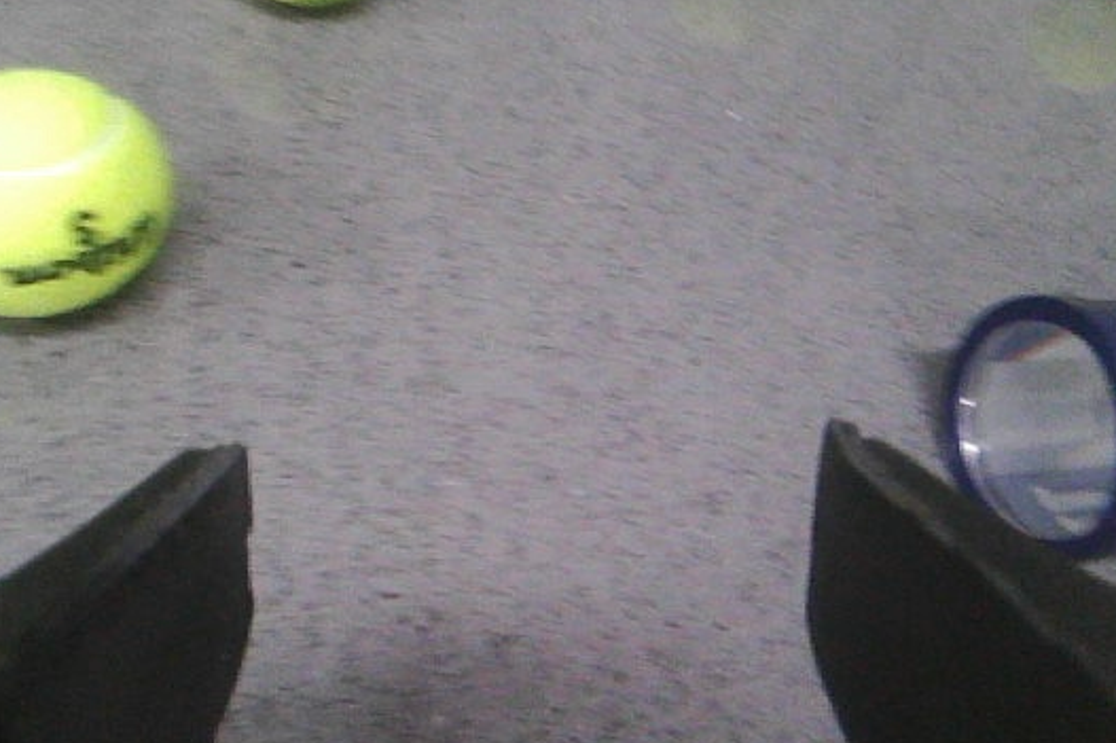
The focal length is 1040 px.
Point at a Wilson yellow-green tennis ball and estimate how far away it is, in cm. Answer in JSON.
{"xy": [28, 178], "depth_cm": 25.9}
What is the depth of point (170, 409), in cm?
29.4
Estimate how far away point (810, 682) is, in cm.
28.3
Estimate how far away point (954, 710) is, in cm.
8.4
